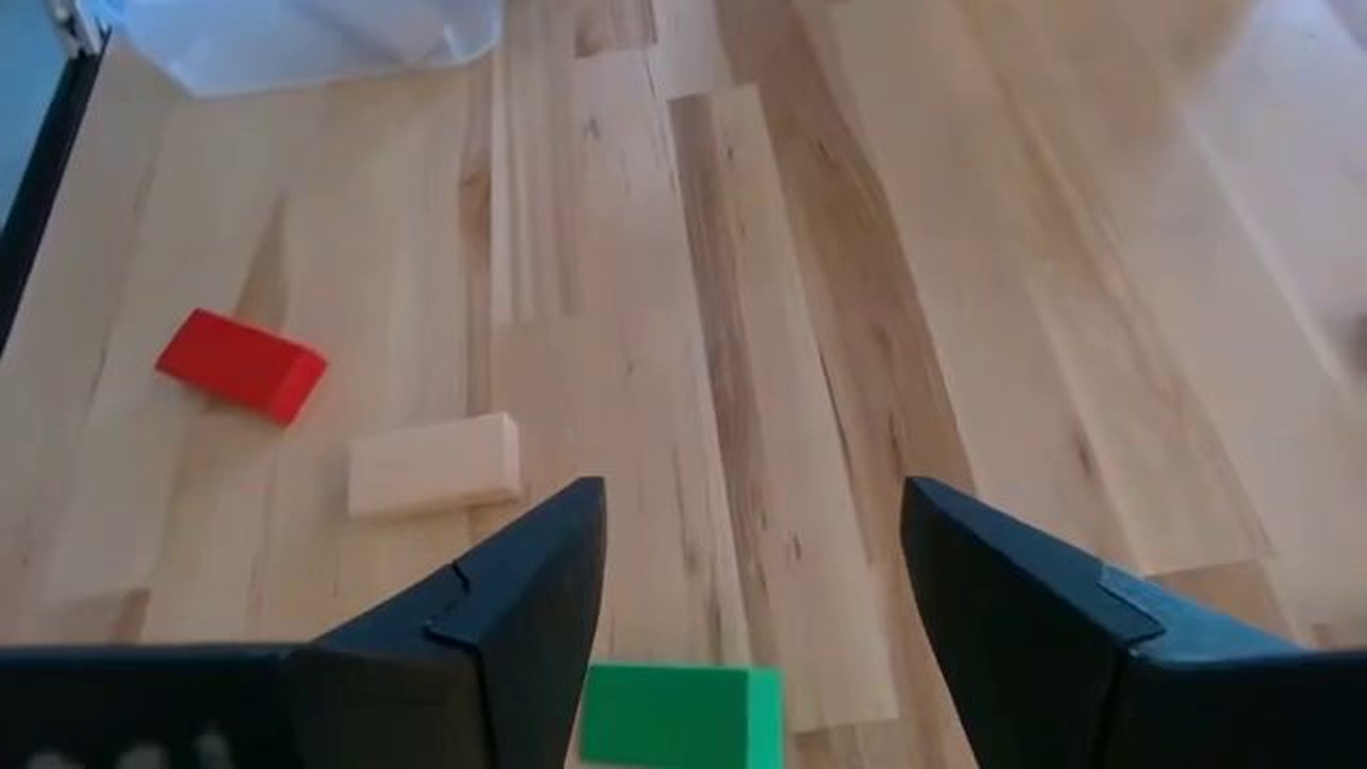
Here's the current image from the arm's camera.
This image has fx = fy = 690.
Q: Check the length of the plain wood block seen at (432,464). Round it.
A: It measures roughly 6 cm.
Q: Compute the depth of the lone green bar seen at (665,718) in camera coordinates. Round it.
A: 21 cm or so.
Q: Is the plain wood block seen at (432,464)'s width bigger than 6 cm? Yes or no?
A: No.
